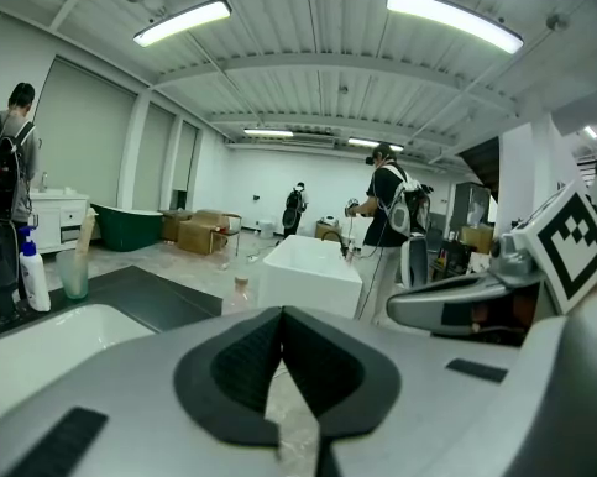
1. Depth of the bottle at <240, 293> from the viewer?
Maybe 0.372 m.
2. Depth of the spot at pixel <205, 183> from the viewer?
Maybe 4.189 m.
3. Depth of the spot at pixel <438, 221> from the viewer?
Maybe 4.163 m.
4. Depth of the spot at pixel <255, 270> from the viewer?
Maybe 2.560 m.
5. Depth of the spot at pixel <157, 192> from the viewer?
Maybe 2.971 m.
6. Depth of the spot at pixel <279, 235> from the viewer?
Maybe 4.791 m.
